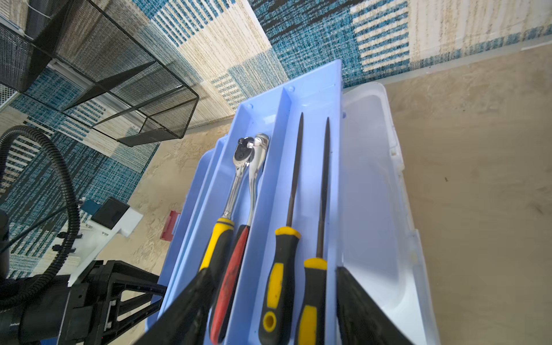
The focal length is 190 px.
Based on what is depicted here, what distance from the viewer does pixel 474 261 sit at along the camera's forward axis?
173 millimetres

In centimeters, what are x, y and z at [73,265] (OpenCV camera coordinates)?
(-22.9, 10.3, 22.3)

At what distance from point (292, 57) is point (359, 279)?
0.355 m

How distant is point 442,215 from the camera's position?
0.654 ft

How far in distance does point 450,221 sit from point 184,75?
0.576 metres

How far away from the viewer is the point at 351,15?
29.0 cm

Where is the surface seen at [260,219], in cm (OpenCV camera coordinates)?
(-0.9, 3.5, 14.7)

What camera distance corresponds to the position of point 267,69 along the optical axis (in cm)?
41.0

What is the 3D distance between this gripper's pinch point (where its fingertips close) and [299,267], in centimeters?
3.7

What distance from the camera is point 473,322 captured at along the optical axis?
0.158 m

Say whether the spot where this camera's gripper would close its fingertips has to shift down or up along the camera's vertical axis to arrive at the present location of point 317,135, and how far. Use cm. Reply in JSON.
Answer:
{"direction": "up", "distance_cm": 7.9}

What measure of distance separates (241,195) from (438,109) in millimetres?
269

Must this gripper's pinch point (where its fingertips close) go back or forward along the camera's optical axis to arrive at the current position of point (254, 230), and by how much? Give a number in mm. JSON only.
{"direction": "forward", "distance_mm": 47}

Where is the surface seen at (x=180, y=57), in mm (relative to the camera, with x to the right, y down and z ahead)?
(-215, -245, 453)

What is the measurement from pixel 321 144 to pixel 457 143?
0.177m

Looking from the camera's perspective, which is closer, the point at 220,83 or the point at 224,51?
the point at 224,51

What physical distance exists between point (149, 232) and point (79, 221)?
298mm

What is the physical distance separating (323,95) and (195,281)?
17.8 cm

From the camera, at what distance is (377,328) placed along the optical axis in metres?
0.061

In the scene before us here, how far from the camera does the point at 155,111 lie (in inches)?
25.00

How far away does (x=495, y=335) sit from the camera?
0.150 m

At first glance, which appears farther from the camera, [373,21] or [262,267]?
[373,21]

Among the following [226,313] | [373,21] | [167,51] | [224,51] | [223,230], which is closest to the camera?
[226,313]

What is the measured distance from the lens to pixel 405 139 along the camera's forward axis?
255 mm

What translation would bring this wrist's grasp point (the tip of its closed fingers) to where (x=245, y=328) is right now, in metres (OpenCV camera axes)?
(-0.016, 0.041, 0.025)

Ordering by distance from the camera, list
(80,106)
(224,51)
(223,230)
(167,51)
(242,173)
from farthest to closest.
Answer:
(80,106) > (167,51) > (224,51) > (242,173) > (223,230)

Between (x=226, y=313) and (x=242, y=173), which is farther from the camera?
(x=242, y=173)
